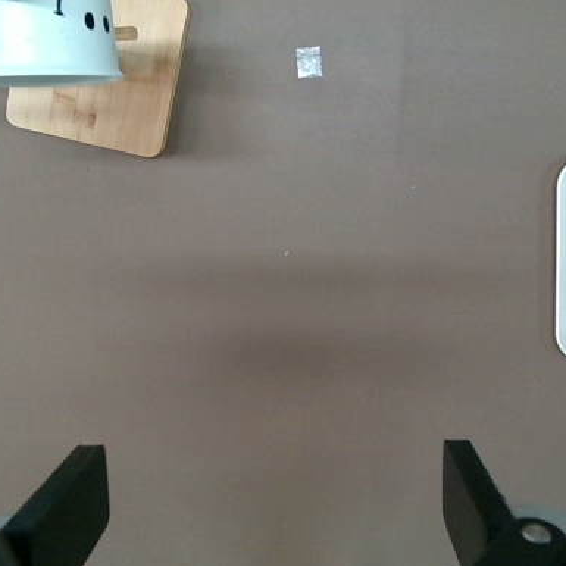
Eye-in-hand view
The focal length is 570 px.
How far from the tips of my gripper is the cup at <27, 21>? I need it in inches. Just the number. 10.0
